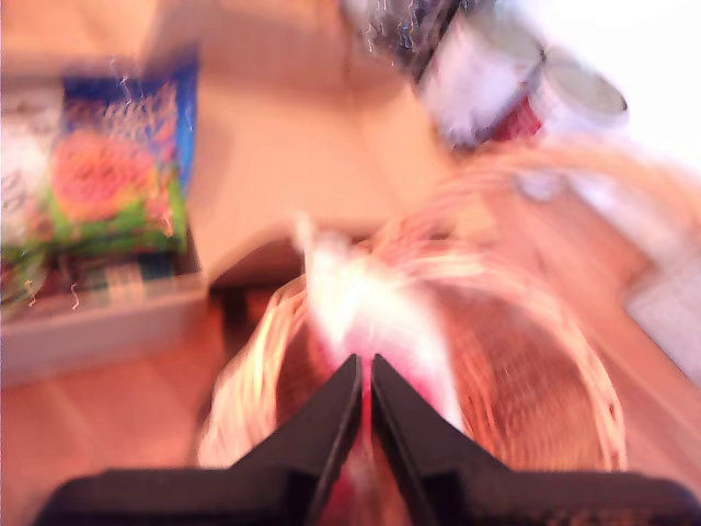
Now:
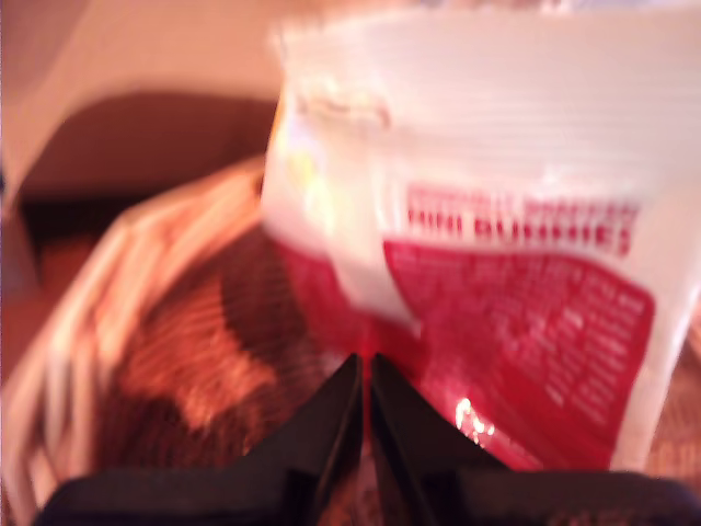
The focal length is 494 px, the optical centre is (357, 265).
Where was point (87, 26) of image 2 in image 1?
[237, 185]
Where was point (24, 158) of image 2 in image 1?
[215, 270]
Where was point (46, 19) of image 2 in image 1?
[215, 182]
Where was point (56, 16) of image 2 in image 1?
[220, 180]
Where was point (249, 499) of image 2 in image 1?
on the gripper
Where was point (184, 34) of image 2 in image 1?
[290, 186]
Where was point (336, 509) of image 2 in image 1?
on the gripper
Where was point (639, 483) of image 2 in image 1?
on the gripper
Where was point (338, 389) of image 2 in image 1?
on the gripper
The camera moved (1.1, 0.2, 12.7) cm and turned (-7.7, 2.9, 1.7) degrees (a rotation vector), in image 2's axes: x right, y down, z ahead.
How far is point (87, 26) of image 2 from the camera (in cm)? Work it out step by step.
Same point in image 1: (237, 185)
Lens distortion: small
Corrected for the turn = (237, 185) rotated by (7.7, -2.9, -1.7) degrees = (202, 117)
Shift in x = 202 − 87 = 115 px
Pixels from centre = 202 − 357 = -155 px
Depth = (focal length × move right − pixels from centre × move ahead) / shift = (494 × 1.1 − (-155) × 12.7) / 115 = (543.4 − (-1968.5)) / 115 = 2511.9 / 115 = 21.8 cm
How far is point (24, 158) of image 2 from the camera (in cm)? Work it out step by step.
Same point in image 1: (215, 270)
Lens distortion: small
Corrected for the turn = (215, 270) rotated by (7.7, -2.9, -1.7) degrees = (186, 208)
Shift in x = 186 − 24 = 162 px
Pixels from centre = 186 − 357 = -171 px
Depth = (focal length × move right − pixels from centre × move ahead) / shift = (494 × 1.1 − (-171) × 12.7) / 162 = (543.4 − (-2171.7)) / 162 = 2715.1 / 162 = 16.8 cm
